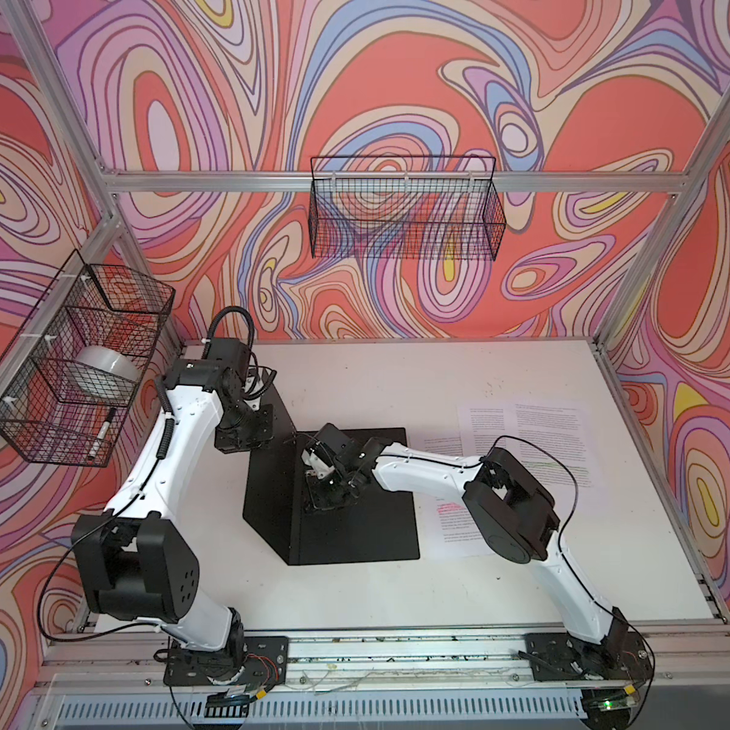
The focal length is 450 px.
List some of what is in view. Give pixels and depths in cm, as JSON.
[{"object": "white tape roll", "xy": [109, 360], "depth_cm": 75.2}]
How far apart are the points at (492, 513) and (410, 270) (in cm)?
73.1
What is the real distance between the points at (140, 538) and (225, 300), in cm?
85.4
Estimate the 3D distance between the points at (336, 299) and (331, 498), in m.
0.561
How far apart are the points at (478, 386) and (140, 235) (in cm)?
88.4
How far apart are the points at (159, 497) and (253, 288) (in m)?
0.792
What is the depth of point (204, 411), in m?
0.540
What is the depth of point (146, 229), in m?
1.011
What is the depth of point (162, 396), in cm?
53.4
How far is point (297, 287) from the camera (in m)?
1.147
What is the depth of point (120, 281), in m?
0.965
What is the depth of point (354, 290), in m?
1.165
